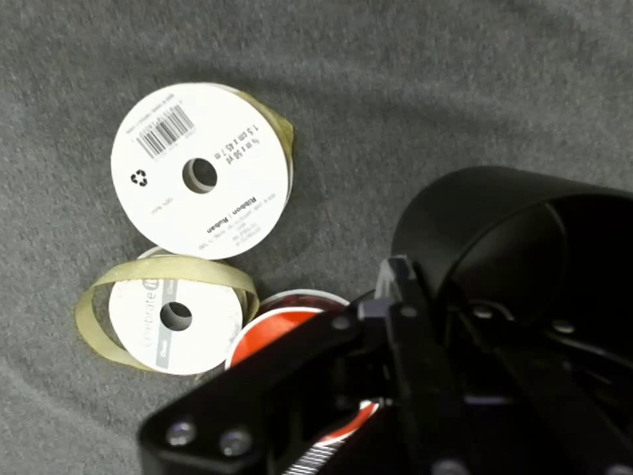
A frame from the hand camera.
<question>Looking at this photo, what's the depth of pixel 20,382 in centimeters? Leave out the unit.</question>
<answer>35.1</answer>
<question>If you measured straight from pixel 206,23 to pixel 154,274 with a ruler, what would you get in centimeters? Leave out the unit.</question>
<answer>14.4</answer>
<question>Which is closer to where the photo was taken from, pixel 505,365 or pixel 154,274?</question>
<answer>pixel 505,365</answer>
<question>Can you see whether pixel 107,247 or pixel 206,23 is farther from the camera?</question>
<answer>pixel 107,247</answer>
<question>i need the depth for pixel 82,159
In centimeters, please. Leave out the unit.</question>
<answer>30.1</answer>
